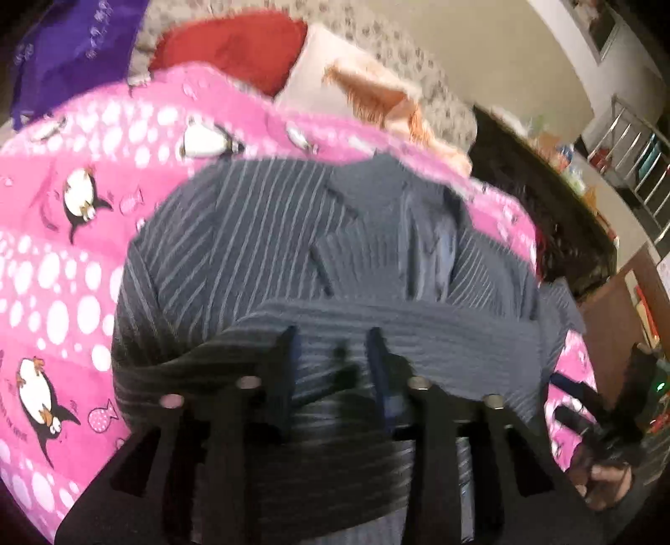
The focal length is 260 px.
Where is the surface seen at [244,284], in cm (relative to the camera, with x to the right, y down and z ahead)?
(-4.5, 0.5, 12.7)

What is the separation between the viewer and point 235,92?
0.703ft

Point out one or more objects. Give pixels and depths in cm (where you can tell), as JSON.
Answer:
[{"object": "dark wooden cabinet", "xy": [545, 201], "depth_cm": 70.9}, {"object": "pink penguin blanket", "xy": [63, 260]}, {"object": "red cushion", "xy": [235, 46]}, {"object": "grey pinstriped jacket", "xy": [293, 235], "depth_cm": 15.1}]

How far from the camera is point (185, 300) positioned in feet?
0.348

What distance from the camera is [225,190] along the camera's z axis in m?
0.131

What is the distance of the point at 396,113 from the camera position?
54.7cm

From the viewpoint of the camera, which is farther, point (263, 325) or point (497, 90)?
point (497, 90)

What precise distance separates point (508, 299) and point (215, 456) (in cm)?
32.1

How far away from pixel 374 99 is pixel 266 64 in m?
0.298

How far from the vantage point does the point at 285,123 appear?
245 mm

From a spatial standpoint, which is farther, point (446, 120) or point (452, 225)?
point (446, 120)

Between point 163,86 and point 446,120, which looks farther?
point 446,120

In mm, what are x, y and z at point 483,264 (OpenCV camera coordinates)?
(172, -11, 258)

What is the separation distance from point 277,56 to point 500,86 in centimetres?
121.1

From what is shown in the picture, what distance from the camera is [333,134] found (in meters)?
0.309

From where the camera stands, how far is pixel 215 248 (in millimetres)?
121

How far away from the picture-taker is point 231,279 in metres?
0.123

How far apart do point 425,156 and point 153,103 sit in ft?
1.417
